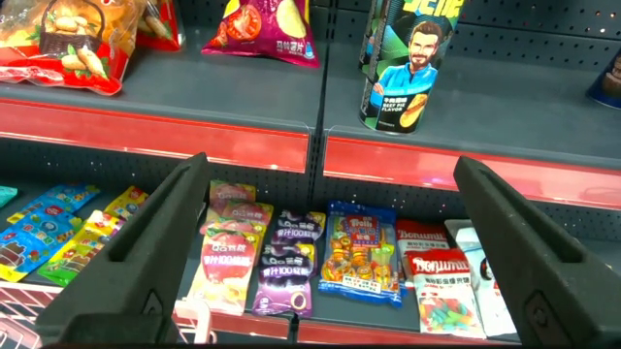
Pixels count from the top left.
sensor-to-candy bags at (359, 253) distance (m) = 0.659
more distant: the spot at (546, 46) or the spot at (358, 106) = spot at (546, 46)
the spot at (82, 55) camera distance (m) = 0.330
